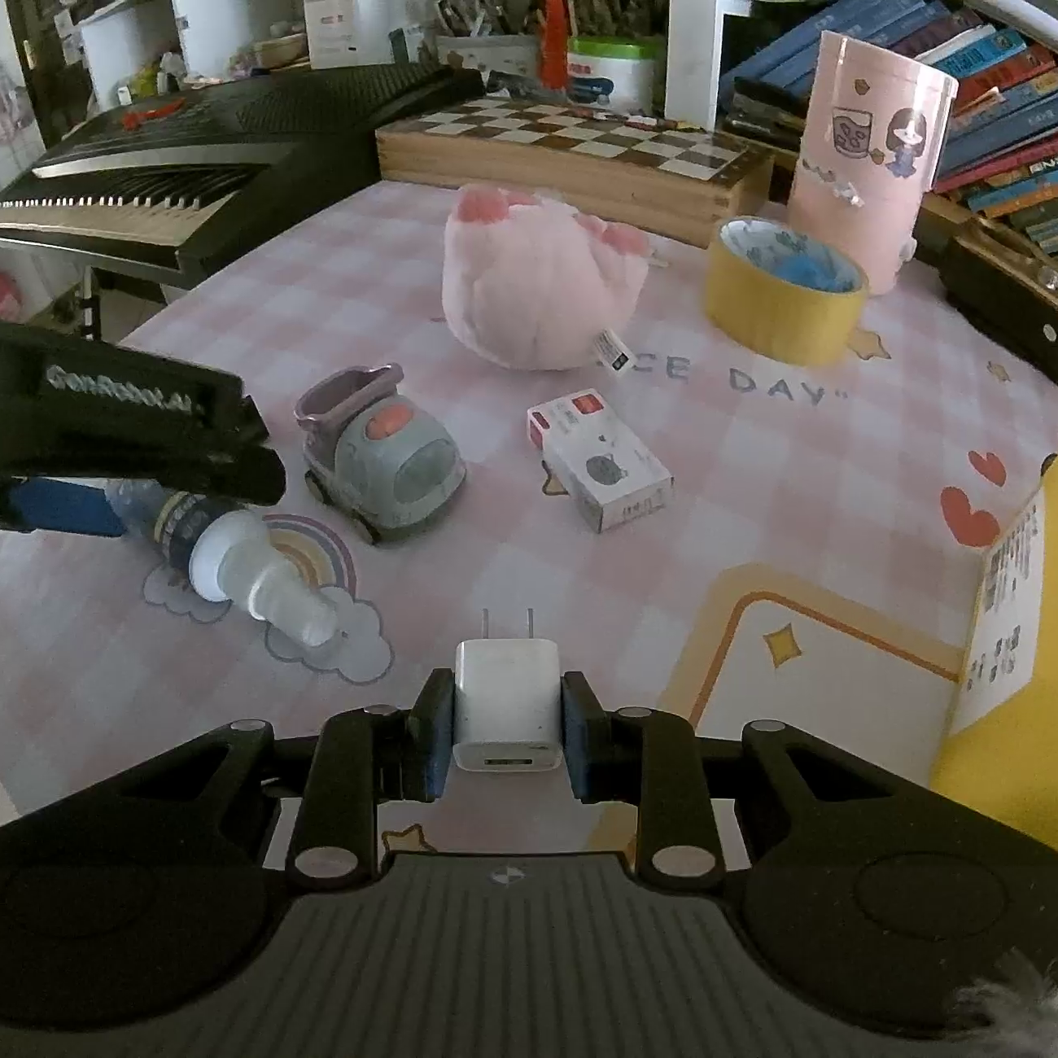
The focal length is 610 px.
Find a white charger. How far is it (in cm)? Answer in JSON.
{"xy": [505, 705], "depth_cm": 13.0}
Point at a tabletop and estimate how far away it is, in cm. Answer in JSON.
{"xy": [770, 505], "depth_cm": 21.4}
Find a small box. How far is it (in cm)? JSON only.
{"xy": [599, 461], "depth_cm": 20.9}
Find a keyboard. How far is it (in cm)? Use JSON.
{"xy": [200, 196], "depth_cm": 41.2}
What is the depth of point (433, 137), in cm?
37.8
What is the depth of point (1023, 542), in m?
0.155
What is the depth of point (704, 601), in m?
0.191
